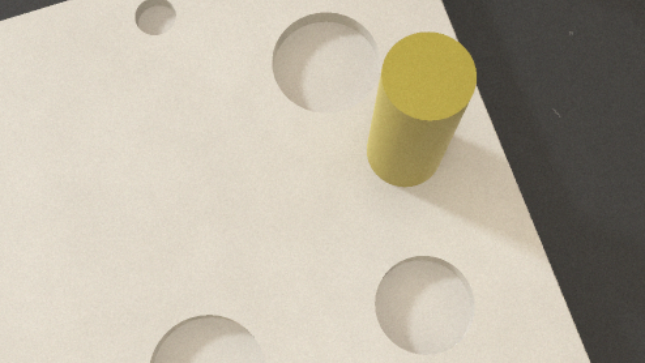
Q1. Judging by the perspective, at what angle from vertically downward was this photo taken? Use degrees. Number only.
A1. 17

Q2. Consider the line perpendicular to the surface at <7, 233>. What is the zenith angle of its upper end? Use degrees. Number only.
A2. 0

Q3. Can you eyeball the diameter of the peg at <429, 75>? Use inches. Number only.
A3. 1

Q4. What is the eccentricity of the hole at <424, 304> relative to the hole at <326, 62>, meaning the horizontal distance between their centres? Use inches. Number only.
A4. 4

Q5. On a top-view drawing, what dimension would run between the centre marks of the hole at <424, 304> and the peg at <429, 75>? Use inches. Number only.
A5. 2

